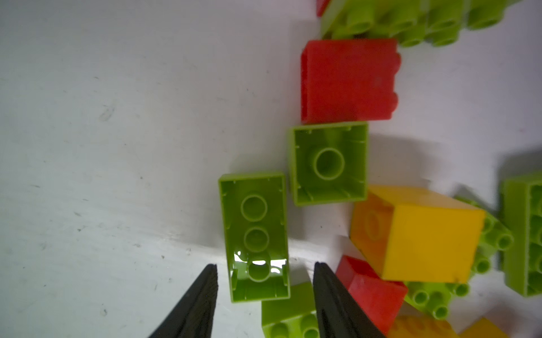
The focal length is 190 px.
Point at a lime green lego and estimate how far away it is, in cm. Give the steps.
Pixel: (253, 194)
Opposite edges: (251, 173), (258, 300)
Span in the image = √((258 - 251)² + (300 - 173)²) = 127 px
Real span ≈ 6.4 cm
Depth = focal length × real span / span in the image = 190 × 6.4 / 127 = 9.6 cm
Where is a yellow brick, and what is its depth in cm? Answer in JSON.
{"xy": [415, 231], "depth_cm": 7.7}
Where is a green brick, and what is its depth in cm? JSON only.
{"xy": [288, 316], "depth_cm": 9.9}
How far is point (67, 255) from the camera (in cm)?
10.9
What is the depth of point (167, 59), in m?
0.093
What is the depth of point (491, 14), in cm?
6.9
